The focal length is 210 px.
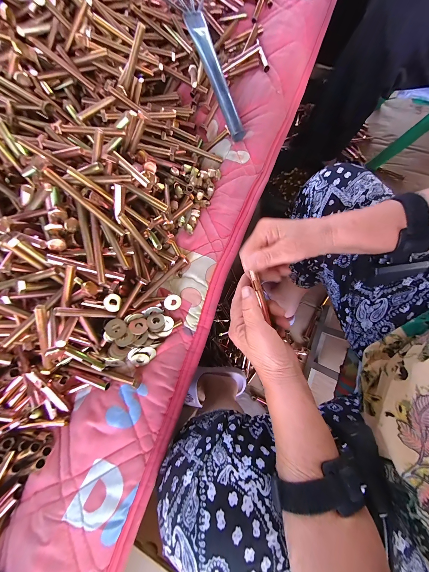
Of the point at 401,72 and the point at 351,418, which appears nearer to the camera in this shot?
the point at 351,418

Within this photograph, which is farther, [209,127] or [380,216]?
[209,127]

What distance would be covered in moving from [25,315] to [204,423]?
271mm

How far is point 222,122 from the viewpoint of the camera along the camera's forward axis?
1.221 feet

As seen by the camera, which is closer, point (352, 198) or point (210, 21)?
point (352, 198)

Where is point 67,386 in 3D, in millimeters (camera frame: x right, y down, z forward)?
(-208, 142, 292)

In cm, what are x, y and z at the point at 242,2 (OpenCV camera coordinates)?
(5.7, -57.2, 41.8)

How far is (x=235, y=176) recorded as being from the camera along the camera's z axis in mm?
342

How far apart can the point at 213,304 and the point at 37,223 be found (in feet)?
0.845

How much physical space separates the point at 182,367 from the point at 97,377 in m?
0.115

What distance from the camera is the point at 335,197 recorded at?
1.097 ft

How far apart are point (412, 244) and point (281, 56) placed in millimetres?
416

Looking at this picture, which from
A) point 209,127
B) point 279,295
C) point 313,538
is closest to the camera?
point 313,538

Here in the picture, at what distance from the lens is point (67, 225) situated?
248mm

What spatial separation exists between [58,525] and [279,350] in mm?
328

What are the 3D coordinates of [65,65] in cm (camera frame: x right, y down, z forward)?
(-21.9, -32.5, 30.5)

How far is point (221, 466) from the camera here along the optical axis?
8.70 inches

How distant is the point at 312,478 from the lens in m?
0.185

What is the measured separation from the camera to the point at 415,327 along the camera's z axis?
0.958 ft

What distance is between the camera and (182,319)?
0.301 m

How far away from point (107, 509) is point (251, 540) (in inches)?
6.86

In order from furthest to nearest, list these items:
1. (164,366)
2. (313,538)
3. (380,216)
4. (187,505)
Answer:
1. (164,366)
2. (380,216)
3. (187,505)
4. (313,538)

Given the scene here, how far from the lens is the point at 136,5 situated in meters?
0.373
